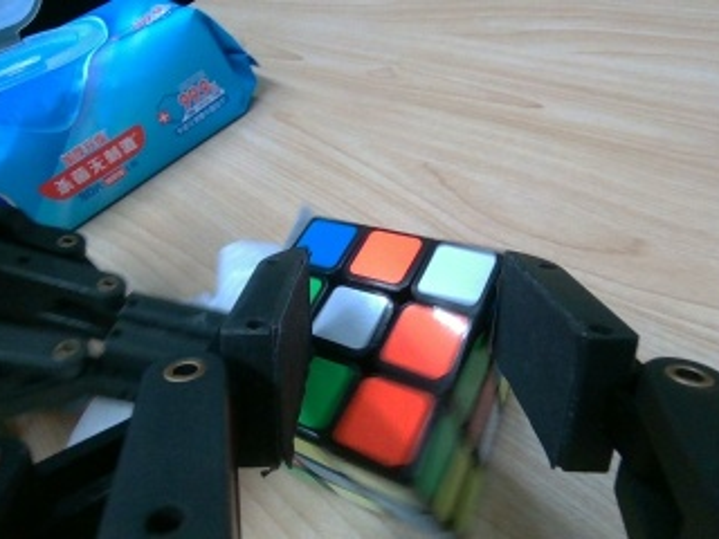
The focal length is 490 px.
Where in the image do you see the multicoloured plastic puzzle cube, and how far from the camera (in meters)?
(394, 337), 0.090 meters

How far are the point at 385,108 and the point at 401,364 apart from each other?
20.7 centimetres

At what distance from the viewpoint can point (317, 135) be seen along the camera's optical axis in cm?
26.7

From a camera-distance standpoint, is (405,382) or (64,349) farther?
(64,349)

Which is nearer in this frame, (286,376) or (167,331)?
(286,376)

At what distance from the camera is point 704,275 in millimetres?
154

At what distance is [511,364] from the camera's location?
0.093 metres

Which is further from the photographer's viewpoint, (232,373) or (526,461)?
(526,461)

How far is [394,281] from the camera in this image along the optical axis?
9.7 centimetres

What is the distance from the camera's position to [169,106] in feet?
0.892

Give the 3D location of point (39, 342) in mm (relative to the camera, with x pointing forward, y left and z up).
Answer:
(117, 77, -18)

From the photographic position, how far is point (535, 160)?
0.208 m

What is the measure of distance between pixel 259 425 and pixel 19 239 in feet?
0.373

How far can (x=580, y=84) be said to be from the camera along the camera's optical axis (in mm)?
233

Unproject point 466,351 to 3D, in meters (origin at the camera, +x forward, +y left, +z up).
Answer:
(0.088, -0.019, -0.015)

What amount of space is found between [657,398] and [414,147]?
0.628 feet

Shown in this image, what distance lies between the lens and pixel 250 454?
7.4 centimetres

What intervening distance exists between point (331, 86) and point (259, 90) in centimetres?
5.5
